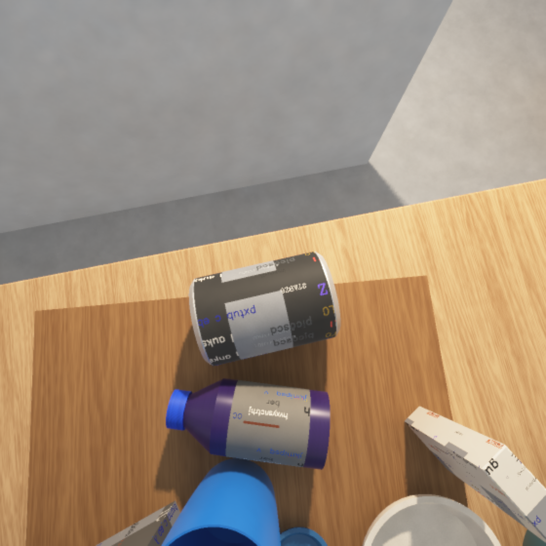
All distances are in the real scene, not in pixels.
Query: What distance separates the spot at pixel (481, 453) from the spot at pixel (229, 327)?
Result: 17.5 centimetres
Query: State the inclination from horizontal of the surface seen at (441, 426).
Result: 90°
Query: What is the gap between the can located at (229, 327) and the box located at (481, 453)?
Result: 9.8 centimetres
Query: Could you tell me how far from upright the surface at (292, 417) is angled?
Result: 68°
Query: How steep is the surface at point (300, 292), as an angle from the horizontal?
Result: 2°
